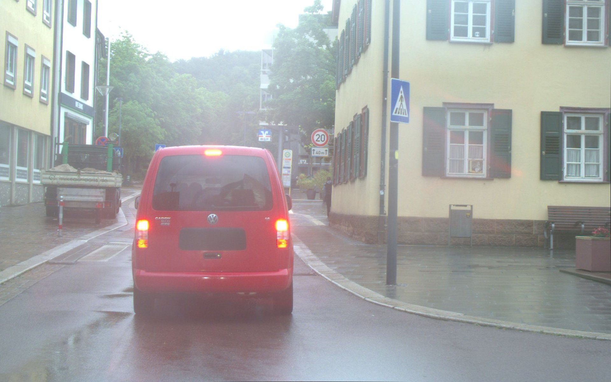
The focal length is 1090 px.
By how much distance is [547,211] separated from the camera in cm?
2441

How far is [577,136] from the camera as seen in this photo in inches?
969

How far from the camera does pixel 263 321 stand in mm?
11138

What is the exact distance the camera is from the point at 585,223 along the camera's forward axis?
24.2 metres

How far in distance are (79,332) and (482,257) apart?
1493 cm

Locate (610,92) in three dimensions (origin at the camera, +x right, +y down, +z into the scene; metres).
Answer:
(6.92, -2.12, 24.60)

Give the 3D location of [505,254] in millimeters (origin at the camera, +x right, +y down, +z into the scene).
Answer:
(4494, 1497, 24278)

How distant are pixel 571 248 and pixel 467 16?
5673 mm

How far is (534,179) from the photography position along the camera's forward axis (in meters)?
24.5

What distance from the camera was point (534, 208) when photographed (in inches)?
961

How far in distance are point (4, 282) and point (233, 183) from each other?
17.3ft

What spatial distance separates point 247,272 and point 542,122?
1483 centimetres

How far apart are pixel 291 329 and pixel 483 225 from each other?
13.7 meters

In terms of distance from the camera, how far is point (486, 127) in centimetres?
2947

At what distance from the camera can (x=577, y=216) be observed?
2428 centimetres

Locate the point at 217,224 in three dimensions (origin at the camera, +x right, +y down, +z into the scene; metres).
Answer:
(-0.87, 0.37, 11.07)

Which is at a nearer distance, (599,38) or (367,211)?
(599,38)

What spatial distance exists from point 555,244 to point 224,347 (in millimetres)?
14807

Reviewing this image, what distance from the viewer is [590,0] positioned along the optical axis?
28511 millimetres

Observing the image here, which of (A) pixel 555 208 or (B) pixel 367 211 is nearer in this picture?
(A) pixel 555 208

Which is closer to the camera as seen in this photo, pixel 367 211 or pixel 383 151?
pixel 383 151
